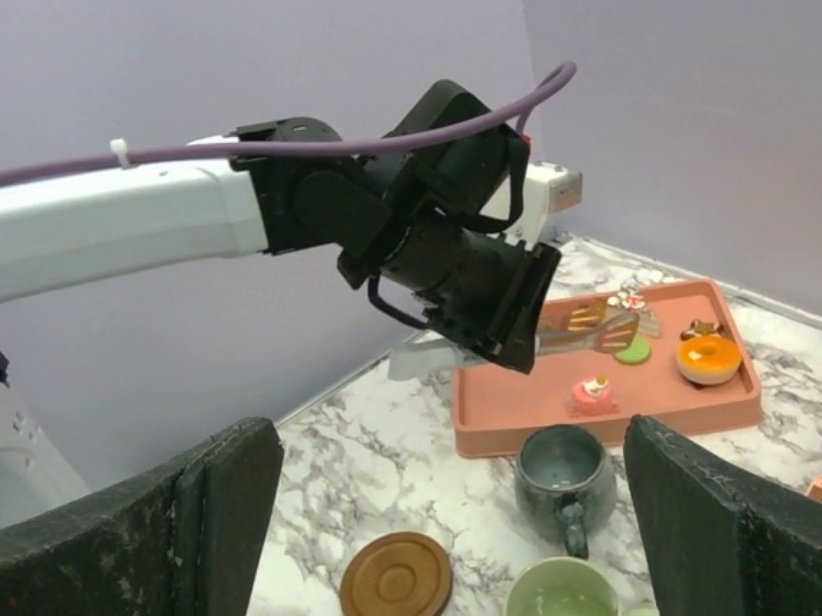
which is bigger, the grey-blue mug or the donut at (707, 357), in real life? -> grey-blue mug
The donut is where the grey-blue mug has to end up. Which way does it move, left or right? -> right
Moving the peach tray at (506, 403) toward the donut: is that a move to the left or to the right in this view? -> right
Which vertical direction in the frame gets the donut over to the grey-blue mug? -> down
